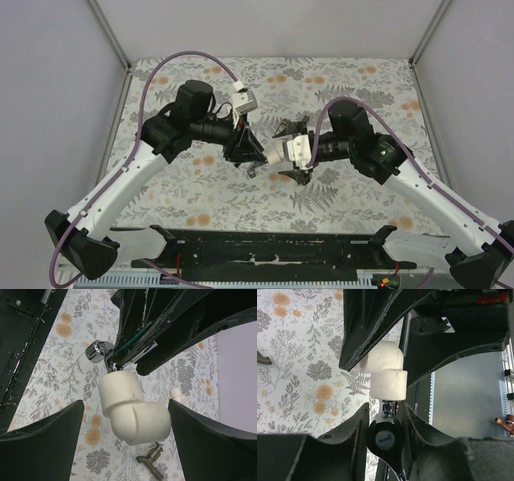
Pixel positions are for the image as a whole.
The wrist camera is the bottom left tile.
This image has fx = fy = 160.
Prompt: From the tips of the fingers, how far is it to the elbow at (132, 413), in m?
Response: Roughly 0.035 m

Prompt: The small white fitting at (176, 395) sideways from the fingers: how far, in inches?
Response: 6.7 in right

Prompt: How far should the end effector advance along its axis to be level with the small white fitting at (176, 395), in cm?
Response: Roughly 22.8 cm

